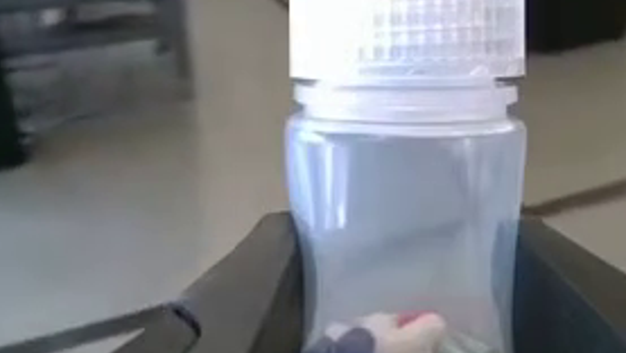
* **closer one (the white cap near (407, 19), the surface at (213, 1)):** The white cap near (407, 19)
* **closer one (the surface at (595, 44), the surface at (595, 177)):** The surface at (595, 177)
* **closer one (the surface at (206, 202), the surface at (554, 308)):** The surface at (554, 308)
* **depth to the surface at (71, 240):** 2.24 m
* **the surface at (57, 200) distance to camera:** 2.42 m
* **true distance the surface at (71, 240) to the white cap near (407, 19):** 2.28 m
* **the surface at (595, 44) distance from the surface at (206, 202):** 2.08 m
